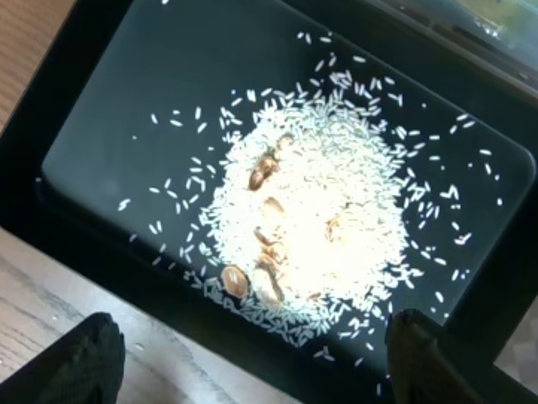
In the pointing direction, the distance still to close between the jaws and the black tray at <161, 54> is 201 mm.
Seen from the wrist camera, the black tray at <161, 54> is offset from the fingertips by 49 mm left.
